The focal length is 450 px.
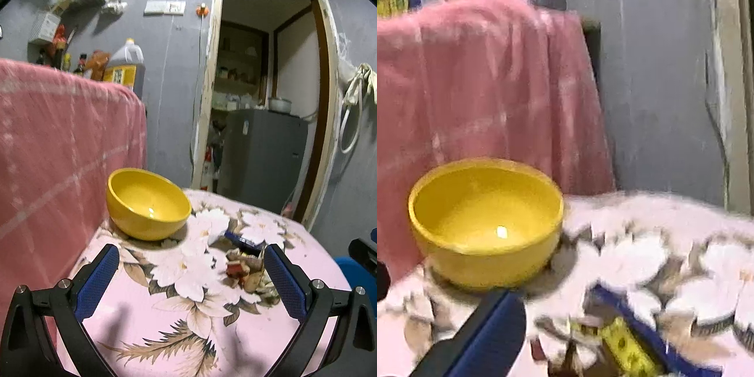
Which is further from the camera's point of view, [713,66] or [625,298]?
[713,66]

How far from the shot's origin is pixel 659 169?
2.587 ft

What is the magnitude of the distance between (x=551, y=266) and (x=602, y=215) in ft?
0.27

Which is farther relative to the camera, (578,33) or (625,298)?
(578,33)

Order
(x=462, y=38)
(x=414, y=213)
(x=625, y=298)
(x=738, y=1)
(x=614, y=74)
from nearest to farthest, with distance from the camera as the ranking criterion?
(x=625, y=298)
(x=414, y=213)
(x=462, y=38)
(x=738, y=1)
(x=614, y=74)

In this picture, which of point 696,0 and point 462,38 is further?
point 696,0

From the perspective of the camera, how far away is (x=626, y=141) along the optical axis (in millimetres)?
802

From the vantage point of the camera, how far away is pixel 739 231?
369 millimetres

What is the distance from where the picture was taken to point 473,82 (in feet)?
1.61

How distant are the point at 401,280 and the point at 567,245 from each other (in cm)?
16.5

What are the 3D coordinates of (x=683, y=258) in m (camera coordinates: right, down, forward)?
(0.094, 0.057, 0.349)

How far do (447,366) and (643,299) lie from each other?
26.1 cm

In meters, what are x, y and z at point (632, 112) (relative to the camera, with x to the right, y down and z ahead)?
(0.117, -0.135, 0.779)

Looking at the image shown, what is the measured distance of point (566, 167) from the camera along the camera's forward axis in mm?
649

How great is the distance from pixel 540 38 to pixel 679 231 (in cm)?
33.8

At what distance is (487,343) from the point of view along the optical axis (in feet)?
0.32

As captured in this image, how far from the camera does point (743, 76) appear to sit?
672 millimetres

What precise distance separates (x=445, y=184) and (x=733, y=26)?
0.52 meters

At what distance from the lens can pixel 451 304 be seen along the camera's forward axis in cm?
35.7

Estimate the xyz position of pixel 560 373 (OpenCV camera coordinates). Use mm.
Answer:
(-9, 110, 256)

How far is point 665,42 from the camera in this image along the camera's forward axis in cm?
71.1

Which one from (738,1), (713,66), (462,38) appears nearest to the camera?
(462,38)

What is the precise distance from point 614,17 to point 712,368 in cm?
64.5
